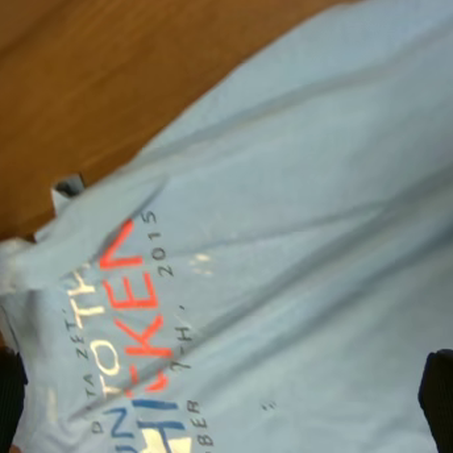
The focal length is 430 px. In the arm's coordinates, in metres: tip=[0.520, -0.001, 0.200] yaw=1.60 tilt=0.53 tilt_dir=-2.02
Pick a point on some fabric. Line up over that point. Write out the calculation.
Fabric: pixel (379, 211)
Going straight down, the gripper lands at: (373, 215)
Gap right in the image ~ 0.003 m
Gap up in the image ~ 0.003 m
Image right, in the arm's axes = (cos(yaw), sin(yaw)) = (cos(1.60), sin(1.60)) = (-0.029, 1.000)
Image up, in the arm's axes = (-sin(yaw), cos(yaw)) = (-1.000, -0.029)
Move = gap right * image right + gap up * image up = 0.003 * (-0.029, 1.000) + 0.003 * (-1.000, -0.029) = (-0.003, 0.003) m
Target = tip + move = (0.520, -0.001) + (-0.003, 0.003) = (0.517, 0.002) m
Distance to move = sqrt((-0.003)**2 + 0.003**2) = 0.004 m
Lined up to begin with (within 0.02 m)? 0.004 < 0.02, so yes
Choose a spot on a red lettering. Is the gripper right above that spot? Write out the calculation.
Red lettering: pixel (111, 262)
Going straight down, the gripper lands at: (373, 215)
Gap right in the image ~ -0.227 m
Gap up in the image ~ -0.067 m
Image right, in the arm's axes = (cos(yaw), sin(yaw)) = (cos(1.60), sin(1.60)) = (-0.029, 1.000)
Image up, in the arm's axes = (-sin(yaw), cos(yaw)) = (-1.000, -0.029)
Move = gap right * image right + gap up * image up = -0.227 * (-0.029, 1.000) + (-0.067) * (-1.000, -0.029) = (0.074, -0.225) m
Target = tip + move = (0.520, -0.001) + (0.074, -0.225) = (0.594, -0.226) m
Distance to move = sqrt(0.074**2 + (-0.225)**2) = 0.237 m
Lined up (within 0.02 m)? 0.237 >= 0.02, so no
